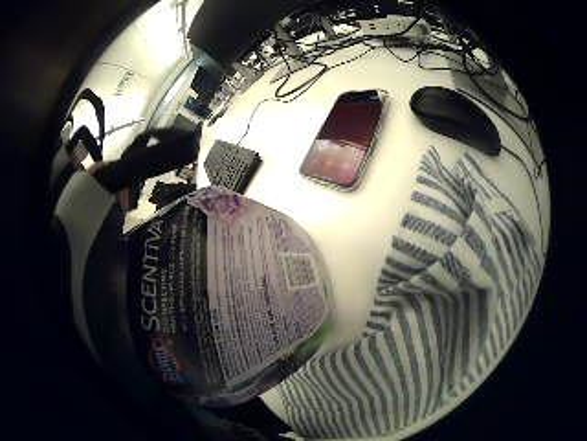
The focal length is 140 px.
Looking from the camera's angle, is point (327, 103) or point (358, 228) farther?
point (327, 103)

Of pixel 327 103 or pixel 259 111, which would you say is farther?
pixel 259 111

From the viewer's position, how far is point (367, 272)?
0.330 ft

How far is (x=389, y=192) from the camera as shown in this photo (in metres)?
0.108

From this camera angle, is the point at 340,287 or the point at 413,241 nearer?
the point at 413,241

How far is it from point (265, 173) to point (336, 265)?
18.3 cm

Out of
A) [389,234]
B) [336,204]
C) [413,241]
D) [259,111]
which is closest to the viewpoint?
[413,241]

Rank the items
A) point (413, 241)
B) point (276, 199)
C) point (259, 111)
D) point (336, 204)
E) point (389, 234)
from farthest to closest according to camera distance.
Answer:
1. point (259, 111)
2. point (276, 199)
3. point (336, 204)
4. point (389, 234)
5. point (413, 241)

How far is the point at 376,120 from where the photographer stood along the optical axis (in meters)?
0.119

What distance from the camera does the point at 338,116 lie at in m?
0.153

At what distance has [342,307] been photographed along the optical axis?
102mm

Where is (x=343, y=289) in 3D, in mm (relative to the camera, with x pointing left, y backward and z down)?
(-40, -107, 67)

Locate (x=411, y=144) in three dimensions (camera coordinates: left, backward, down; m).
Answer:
(-0.113, -0.102, -0.068)

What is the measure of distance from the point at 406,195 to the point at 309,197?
0.100 metres

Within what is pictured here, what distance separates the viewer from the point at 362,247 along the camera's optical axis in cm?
11.0

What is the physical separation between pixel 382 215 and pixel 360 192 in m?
0.031

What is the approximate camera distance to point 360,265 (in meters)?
0.106

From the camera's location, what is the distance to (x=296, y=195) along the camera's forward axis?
0.562 feet

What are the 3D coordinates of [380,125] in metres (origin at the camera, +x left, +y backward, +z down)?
(-0.094, -0.125, -0.098)

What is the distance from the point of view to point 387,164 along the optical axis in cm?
11.4

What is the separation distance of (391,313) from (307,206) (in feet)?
0.418

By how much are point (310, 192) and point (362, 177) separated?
60 millimetres

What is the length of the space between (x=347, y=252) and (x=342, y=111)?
0.173m
